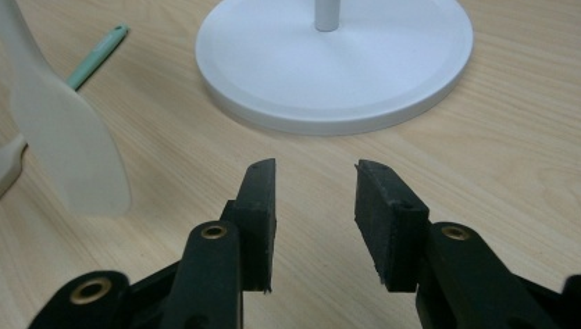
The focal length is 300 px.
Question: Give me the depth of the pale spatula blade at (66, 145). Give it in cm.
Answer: 14.3

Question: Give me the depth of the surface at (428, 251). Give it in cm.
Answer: 7.0

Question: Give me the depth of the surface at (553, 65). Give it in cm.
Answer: 20.3

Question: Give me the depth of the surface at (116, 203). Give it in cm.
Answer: 15.7

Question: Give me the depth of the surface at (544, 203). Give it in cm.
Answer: 14.9

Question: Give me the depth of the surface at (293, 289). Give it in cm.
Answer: 13.7

